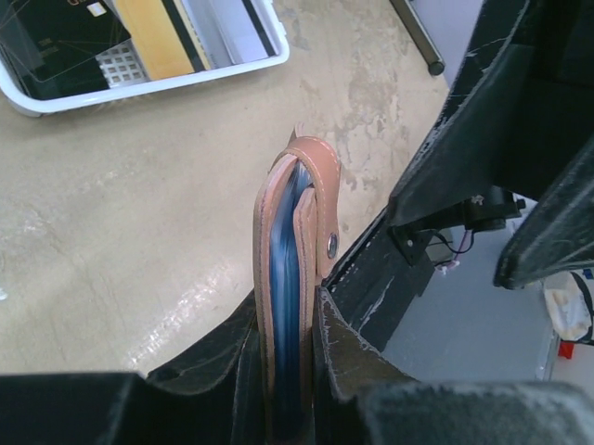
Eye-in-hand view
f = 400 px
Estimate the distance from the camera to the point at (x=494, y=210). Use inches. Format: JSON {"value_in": 19.5}
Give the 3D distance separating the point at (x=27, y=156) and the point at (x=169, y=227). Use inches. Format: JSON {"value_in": 4.5}
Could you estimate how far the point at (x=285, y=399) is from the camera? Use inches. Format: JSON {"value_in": 3.9}
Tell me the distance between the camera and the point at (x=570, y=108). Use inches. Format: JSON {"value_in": 6.0}
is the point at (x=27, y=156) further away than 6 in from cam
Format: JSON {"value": true}
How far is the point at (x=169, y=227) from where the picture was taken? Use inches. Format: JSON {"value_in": 13.8}
